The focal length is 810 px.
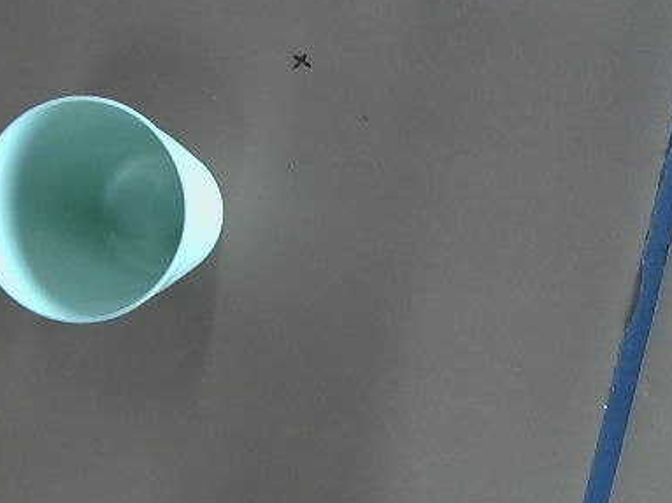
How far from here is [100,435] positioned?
367 mm

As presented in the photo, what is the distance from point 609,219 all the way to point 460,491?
133 mm

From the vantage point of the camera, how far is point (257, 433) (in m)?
0.359

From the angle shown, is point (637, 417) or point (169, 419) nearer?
point (637, 417)

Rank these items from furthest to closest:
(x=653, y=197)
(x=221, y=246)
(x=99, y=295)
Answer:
(x=221, y=246) → (x=653, y=197) → (x=99, y=295)

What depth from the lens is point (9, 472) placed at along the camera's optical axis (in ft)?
1.224

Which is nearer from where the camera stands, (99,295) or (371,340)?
(99,295)

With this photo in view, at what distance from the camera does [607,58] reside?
334 mm

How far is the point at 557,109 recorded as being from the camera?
0.337m

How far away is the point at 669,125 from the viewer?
33.2cm

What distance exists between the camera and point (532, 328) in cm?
34.2

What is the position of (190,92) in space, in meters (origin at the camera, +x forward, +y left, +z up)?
(0.356, 0.063, 0.070)

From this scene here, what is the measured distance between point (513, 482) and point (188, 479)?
14.2 centimetres

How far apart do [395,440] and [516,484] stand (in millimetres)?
55

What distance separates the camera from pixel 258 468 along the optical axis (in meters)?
0.359

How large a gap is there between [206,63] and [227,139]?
3.4 centimetres

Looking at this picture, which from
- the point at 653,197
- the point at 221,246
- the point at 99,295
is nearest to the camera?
the point at 99,295

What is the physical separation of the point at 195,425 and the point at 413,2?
207 millimetres

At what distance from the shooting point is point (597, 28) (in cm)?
33.4

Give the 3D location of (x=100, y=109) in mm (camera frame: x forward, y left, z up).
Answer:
(284, 81, 49)

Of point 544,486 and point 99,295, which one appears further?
point 544,486

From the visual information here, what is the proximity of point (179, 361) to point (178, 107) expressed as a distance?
11.2cm

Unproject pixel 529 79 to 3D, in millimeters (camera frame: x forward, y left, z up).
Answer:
(338, -81, 73)
